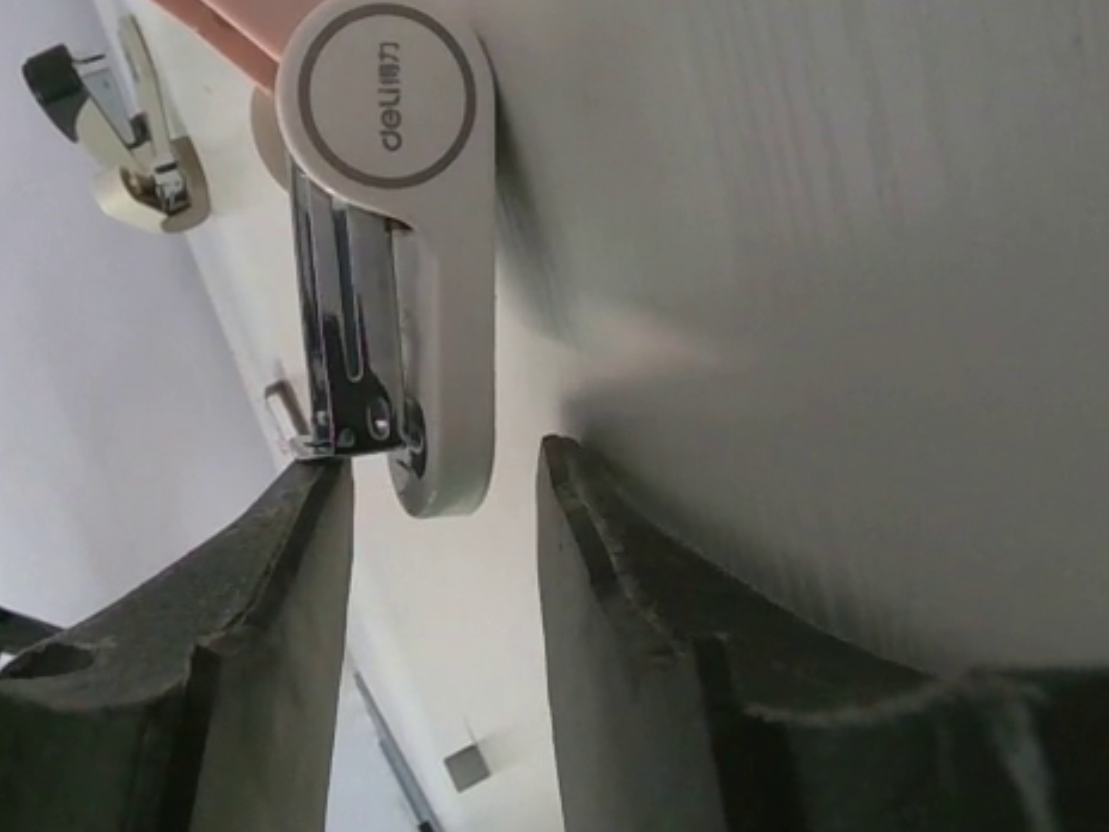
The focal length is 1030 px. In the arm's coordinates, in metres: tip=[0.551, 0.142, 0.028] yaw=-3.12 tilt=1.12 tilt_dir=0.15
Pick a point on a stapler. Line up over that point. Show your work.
Stapler: at (366, 63)
Spot straight below the gripper: (544, 406)
Offset right in the picture: about -0.022 m
Offset up in the picture: about 0.054 m
Picture right, in the arm's axes = (cos(yaw), sin(yaw)) = (cos(-3.12), sin(-3.12)) = (-1.000, -0.022)
Picture up, in the arm's axes = (-sin(yaw), cos(yaw)) = (0.022, -1.000)
Move = offset right * picture right + offset up * picture up = -0.022 * (-1.000, -0.022) + 0.054 * (0.022, -1.000) = (0.023, -0.054) m
Goal = tip + move = (0.551, 0.142) + (0.023, -0.054) = (0.574, 0.088) m
Length of the move = sqrt(0.023^2 + (-0.054)^2) = 0.059 m
Lined up to begin with (within 0.02 m)? 0.059 >= 0.02, so no
